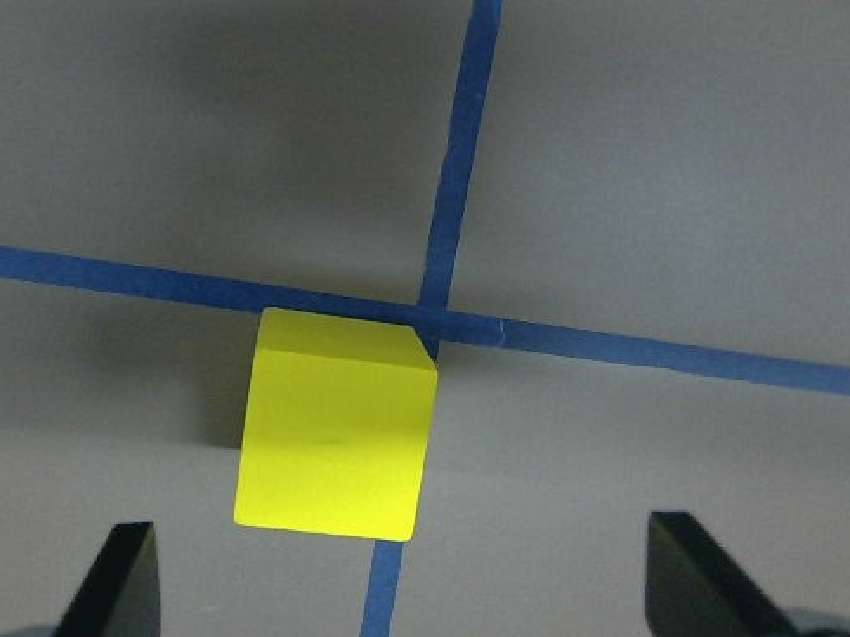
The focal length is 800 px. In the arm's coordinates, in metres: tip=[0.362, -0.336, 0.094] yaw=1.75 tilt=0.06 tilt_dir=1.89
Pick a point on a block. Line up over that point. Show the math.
Block: pixel (342, 391)
Going straight down, the gripper lands at: (370, 440)
Error right in the image: about -0.008 m
Error up in the image: about 0.015 m
Image right, in the arm's axes = (cos(yaw), sin(yaw)) = (cos(1.75), sin(1.75)) = (-0.178, 0.984)
Image up, in the arm's axes = (-sin(yaw), cos(yaw)) = (-0.984, -0.178)
Move = error right * image right + error up * image up = -0.008 * (-0.178, 0.984) + 0.015 * (-0.984, -0.178) = (-0.013, -0.011) m
Target = tip + move = (0.362, -0.336) + (-0.013, -0.011) = (0.349, -0.347) m
Length of the move = sqrt((-0.013)^2 + (-0.011)^2) = 0.017 m
Lined up before the move (within 0.02 m)? 0.017 < 0.02, so yes
